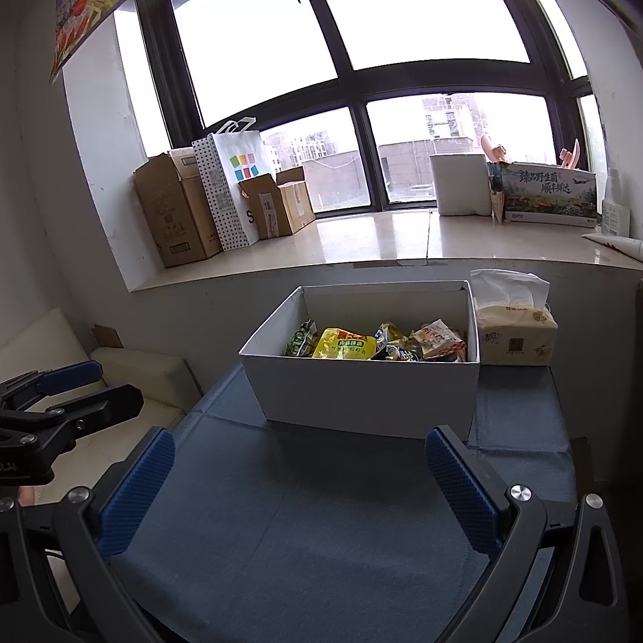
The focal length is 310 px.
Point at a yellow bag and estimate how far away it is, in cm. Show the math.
Location: (344, 345)
Edges: (317, 342), (377, 345)
Size in the image = sqrt((377 - 317)^2 + (345 - 342)^2) = 60 px
Physical size ≈ 8.5 cm
Depth = focal length * physical size / size in the image = 310 * 8.5 / 60 = 43.9 cm
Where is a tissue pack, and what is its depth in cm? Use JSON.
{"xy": [515, 327], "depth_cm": 35.1}
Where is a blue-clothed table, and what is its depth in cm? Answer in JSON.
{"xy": [302, 534], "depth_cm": 27.6}
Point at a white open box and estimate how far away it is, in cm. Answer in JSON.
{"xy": [367, 391], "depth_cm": 33.1}
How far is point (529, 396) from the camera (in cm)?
32.8
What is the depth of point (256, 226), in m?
0.950
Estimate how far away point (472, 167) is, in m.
0.618
